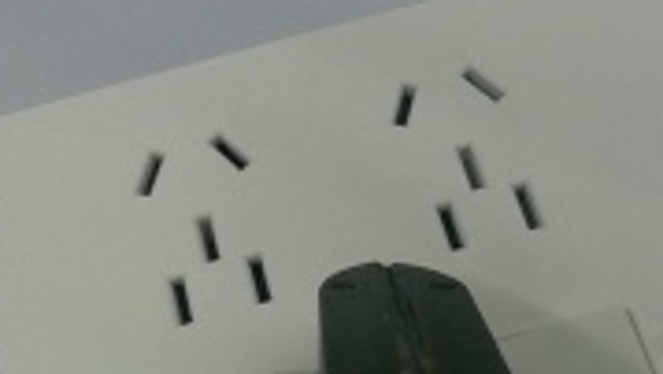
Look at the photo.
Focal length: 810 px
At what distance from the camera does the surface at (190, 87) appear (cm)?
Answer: Estimated at 14 cm.
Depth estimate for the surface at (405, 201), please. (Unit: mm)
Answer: Its depth is about 132 mm.
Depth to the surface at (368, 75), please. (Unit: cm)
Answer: Somewhere near 14 cm.
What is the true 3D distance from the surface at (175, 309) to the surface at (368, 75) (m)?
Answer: About 0.05 m, straight-line.
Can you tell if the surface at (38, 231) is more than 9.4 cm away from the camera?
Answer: Yes
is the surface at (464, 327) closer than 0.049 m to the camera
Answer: No
